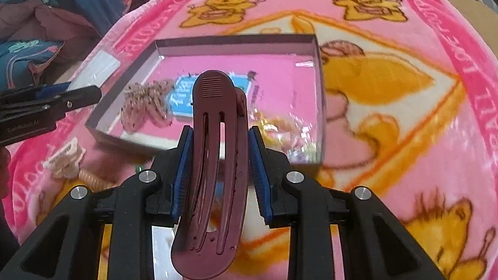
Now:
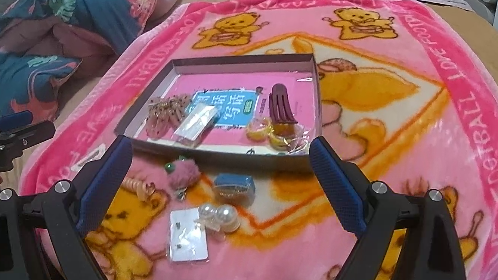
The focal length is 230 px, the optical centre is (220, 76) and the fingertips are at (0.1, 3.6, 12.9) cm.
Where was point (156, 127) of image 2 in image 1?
[131, 118]
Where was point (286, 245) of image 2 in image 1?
[278, 269]
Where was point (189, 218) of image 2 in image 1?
[161, 234]
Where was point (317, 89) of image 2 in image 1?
[320, 76]
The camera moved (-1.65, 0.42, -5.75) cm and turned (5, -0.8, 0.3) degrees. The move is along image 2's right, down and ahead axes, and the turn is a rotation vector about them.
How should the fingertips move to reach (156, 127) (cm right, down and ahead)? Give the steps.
Same point in image 1: (131, 118)
Lens distortion: too large to triangulate
Depth by eye ≈ 35.1 cm
Right of the camera ≈ -10.2 cm
Down from the camera ≈ 8.1 cm
From the fingertips = (right, down, depth) − fingertips = (-10.2, 8.1, 35.1) − (0.1, 3.6, 12.9) = (-10.3, 4.5, 22.2) cm
Between the fingers? no
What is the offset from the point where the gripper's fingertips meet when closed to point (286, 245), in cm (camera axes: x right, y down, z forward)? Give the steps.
Same point in image 1: (278, 269)
Lens distortion: too large to triangulate
Depth by eye ≈ 18.0 cm
Right of the camera ≈ 6.8 cm
Down from the camera ≈ 17.3 cm
From the fingertips = (right, down, depth) − fingertips = (6.8, 17.3, 18.0) − (0.1, 3.6, 12.9) = (6.7, 13.7, 5.1) cm
Between the fingers? no
